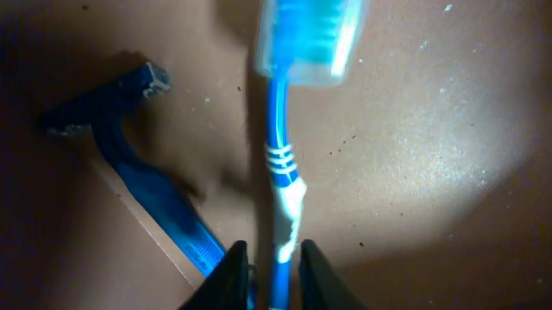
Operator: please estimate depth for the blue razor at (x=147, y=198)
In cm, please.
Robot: It's roughly 9.4 centimetres from the lens.
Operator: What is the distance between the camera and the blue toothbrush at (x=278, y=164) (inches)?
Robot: That's 3.7 inches.
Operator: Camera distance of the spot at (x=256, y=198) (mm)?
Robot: Its depth is about 113 millimetres.
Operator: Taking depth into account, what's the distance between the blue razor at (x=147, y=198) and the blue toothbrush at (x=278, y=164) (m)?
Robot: Looks like 0.045 metres.
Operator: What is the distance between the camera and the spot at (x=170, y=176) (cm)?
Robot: Its depth is about 11.0 centimetres.
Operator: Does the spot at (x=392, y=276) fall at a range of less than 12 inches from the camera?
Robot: Yes
